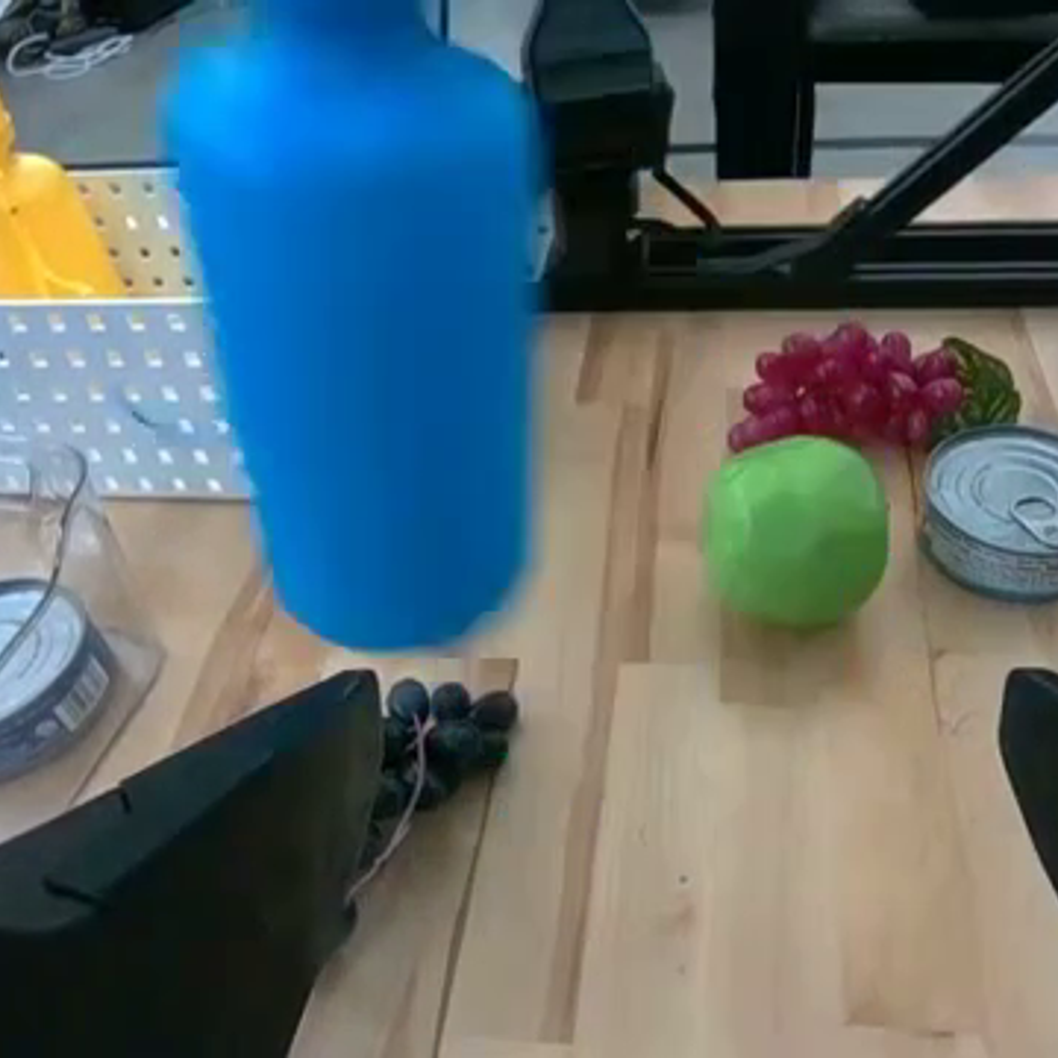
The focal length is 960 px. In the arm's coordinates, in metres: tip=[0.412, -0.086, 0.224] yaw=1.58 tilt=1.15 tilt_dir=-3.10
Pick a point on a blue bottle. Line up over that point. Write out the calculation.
Blue bottle: pixel (351, 133)
Going straight down, the gripper lands: below the picture
Offset right in the picture ≈ -0.051 m
Offset up in the picture ≈ 0.093 m
Picture right, in the arm's axes = (cos(yaw), sin(yaw)) = (cos(1.58), sin(1.58)) = (-0.009, 1.000)
Picture up, in the arm's axes = (-sin(yaw), cos(yaw)) = (-1.000, -0.009)
Move = offset right × picture right + offset up × picture up = -0.051 × (-0.009, 1.000) + 0.093 × (-1.000, -0.009) = (-0.093, -0.052) m
Target = tip + move = (0.412, -0.086) + (-0.093, -0.052) = (0.319, -0.138) m
Distance to move = √((-0.093)² + (-0.052)²) = 0.107 m
Lined up to begin with (within 0.02 m)? 0.107 ≥ 0.02, so no
